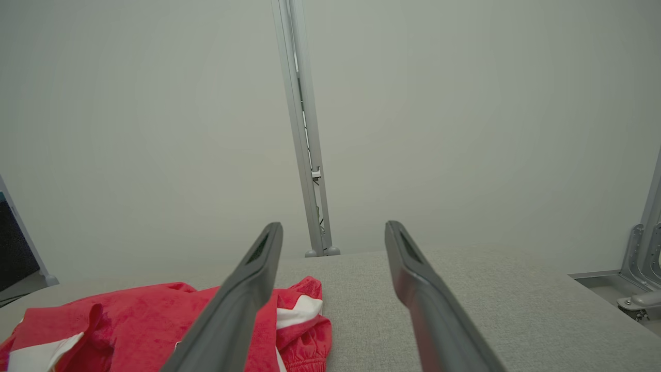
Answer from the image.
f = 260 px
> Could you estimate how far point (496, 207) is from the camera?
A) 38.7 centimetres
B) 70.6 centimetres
B
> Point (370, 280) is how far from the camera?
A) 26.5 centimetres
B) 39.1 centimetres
B
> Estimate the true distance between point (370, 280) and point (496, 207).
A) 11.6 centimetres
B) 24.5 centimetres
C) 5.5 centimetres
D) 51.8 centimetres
D
